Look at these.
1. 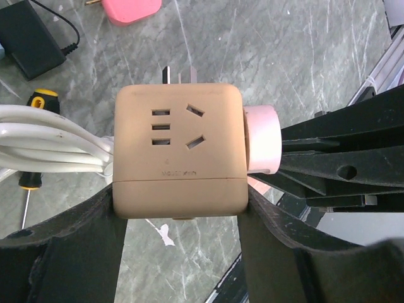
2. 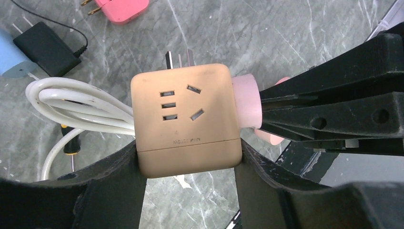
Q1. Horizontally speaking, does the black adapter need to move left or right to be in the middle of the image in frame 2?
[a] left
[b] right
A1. b

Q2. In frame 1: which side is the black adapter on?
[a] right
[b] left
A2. b

